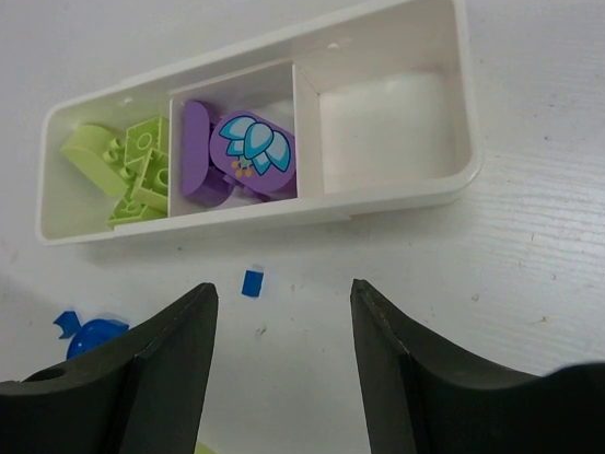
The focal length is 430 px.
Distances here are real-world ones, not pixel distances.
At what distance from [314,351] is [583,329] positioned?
13.9 centimetres

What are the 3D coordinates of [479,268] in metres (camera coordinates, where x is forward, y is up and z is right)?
(0.226, -0.022, 0.093)

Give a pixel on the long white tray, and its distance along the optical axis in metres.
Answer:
[461, 68], 0.184 metres

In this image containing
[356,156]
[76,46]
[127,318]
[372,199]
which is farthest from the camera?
[76,46]

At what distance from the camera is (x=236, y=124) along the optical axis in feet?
0.840

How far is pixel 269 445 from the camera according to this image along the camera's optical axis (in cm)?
25.6

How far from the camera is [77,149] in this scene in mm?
287

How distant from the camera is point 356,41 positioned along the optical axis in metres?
0.225

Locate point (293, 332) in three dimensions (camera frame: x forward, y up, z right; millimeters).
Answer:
(262, -64, -5)

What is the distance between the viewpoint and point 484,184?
23.2 cm

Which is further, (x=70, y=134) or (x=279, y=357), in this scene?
(x=70, y=134)

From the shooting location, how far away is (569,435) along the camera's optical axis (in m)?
0.035

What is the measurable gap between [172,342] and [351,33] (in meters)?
0.183

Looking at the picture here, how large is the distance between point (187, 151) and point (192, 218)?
0.198 feet

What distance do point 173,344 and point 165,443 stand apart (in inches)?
0.81

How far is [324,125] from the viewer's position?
0.269 meters

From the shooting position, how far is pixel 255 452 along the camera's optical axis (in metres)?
0.259

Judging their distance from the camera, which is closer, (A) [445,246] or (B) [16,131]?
(A) [445,246]
